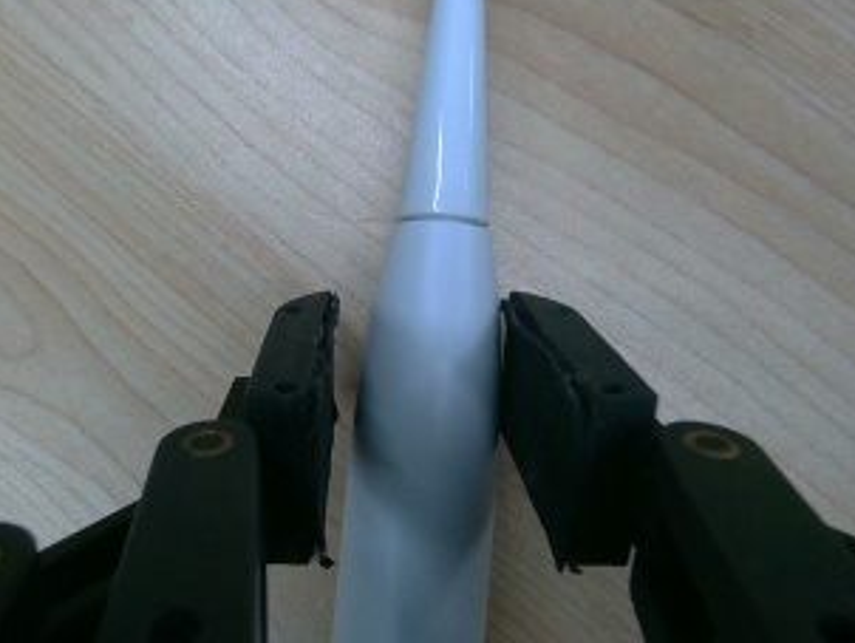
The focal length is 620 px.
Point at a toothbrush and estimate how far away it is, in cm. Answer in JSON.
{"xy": [414, 550], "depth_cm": 8.3}
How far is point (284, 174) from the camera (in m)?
0.120
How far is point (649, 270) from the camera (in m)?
0.114
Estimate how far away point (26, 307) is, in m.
0.122
